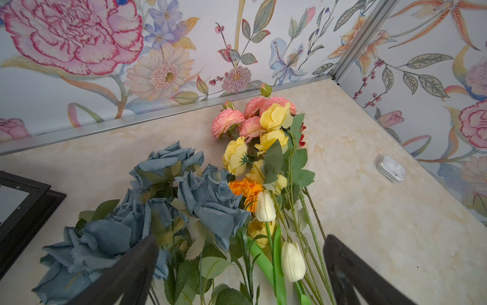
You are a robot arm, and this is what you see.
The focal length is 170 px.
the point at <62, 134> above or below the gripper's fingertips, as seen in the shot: Above.
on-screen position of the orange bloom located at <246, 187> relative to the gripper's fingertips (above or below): Above.
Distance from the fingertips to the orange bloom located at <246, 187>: 159 mm.
